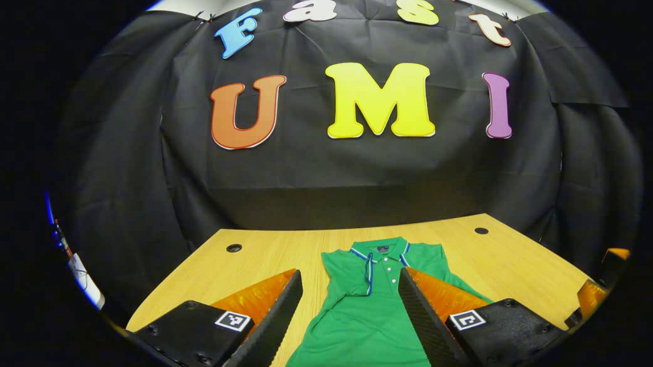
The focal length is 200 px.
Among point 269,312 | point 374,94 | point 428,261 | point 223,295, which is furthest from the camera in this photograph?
point 374,94

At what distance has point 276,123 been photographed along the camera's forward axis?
0.621 meters

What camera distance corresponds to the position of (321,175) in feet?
2.055

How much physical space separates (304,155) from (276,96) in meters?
0.257

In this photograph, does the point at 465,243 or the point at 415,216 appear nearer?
the point at 465,243

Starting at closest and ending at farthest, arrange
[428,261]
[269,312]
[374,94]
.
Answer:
[269,312]
[428,261]
[374,94]

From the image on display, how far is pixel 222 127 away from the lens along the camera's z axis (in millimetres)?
624

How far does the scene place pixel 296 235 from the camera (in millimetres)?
628

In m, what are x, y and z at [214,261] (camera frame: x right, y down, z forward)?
(-0.328, 0.241, 0.464)

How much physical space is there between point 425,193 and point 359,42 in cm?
66.3

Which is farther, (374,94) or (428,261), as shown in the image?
(374,94)

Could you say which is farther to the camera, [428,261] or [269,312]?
[428,261]

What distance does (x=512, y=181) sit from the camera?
507mm

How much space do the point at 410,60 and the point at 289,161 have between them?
1.889 ft

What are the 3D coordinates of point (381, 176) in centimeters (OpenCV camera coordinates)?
(16.8, -2.4, 60.1)

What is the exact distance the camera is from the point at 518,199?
509mm

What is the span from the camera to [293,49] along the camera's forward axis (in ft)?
1.918

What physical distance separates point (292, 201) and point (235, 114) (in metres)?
0.400

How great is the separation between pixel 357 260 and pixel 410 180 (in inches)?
13.03

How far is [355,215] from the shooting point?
0.647 metres

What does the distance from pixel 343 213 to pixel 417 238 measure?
25.6cm

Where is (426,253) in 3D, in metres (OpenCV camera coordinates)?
(0.248, 0.201, 0.432)

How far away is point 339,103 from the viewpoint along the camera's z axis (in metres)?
0.594
